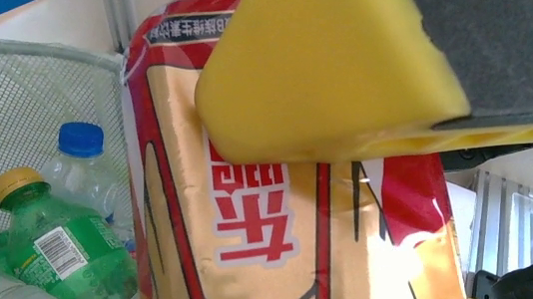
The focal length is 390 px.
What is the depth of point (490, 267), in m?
0.557
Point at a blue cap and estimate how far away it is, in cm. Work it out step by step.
Position in the image: (79, 139)
Endpoints: (59, 140), (103, 140)
Size in pixels = 103 - 59 = 44 px
True size: about 3.1 cm
Depth = focal length * true size / size in pixels = 390 * 3.1 / 44 = 27.5 cm
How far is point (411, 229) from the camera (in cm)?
6.4
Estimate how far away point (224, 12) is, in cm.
6.5
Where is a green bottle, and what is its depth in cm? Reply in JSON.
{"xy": [64, 251], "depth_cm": 24.6}
